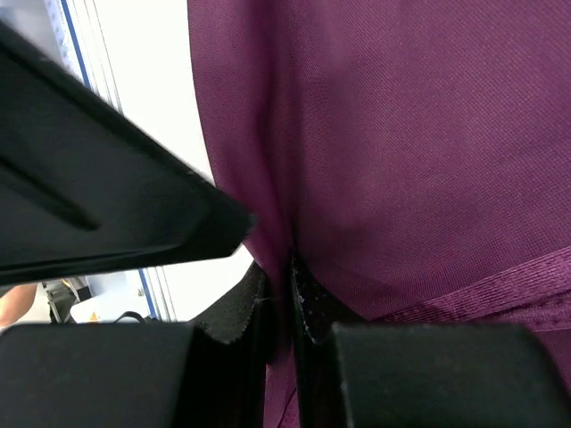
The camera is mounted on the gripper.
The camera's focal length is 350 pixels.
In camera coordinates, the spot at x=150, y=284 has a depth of 0.353 m.
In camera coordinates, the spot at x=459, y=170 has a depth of 0.098 m.
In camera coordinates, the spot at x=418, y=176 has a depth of 0.104 m.
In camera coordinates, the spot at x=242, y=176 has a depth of 0.125 m.
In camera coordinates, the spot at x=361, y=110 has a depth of 0.109 m.
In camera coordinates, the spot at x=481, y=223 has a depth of 0.100 m.
